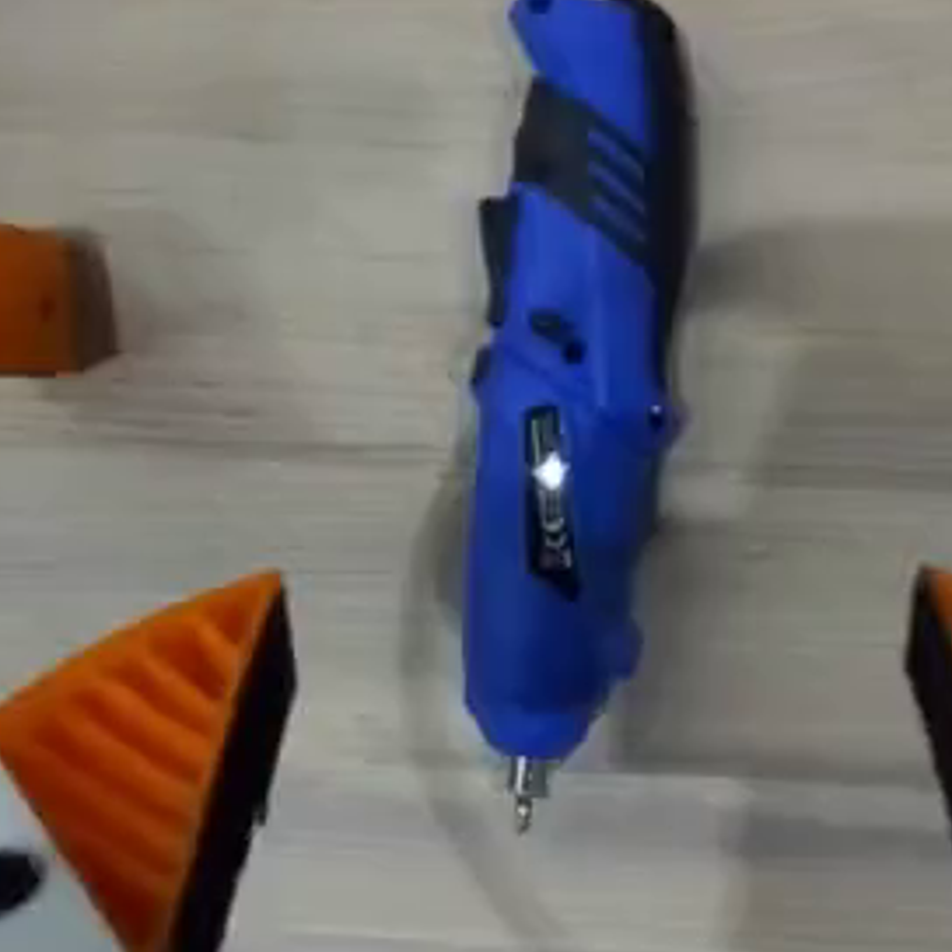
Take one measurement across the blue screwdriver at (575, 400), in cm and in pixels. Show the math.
True size ~ 5.4 cm
Endpoints: (473, 394), (675, 407)
Apparent size = sqrt((675 - 473)**2 + (407 - 394)**2) = 202 px
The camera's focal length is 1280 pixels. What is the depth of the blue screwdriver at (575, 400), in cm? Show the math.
Distance = focal length * true size / apparent size = 1280 * 5.4 / 202 = 34.2 cm
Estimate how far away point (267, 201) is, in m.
0.37
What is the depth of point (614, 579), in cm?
33.8
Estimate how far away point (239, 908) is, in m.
0.39
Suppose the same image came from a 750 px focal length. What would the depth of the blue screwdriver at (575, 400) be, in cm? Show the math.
Distance = focal length * true size / apparent size = 750 * 5.4 / 202 = 20.0 cm
